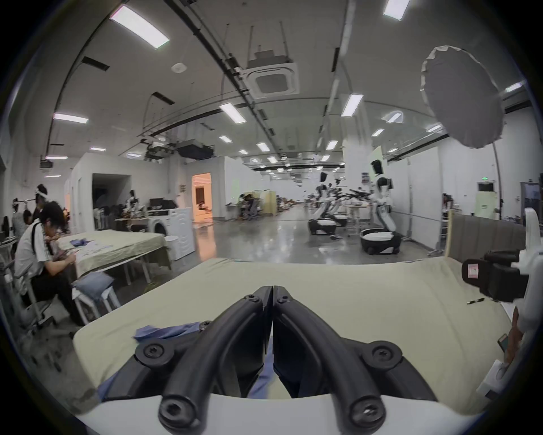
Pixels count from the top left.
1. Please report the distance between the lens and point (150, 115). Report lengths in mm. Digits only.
4623
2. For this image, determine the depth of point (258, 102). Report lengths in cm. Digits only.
567.1
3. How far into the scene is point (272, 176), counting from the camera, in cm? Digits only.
846.7
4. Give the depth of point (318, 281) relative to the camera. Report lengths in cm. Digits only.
80.3
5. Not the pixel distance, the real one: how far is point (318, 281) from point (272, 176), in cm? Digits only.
810.4
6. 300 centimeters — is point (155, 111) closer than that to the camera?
No.
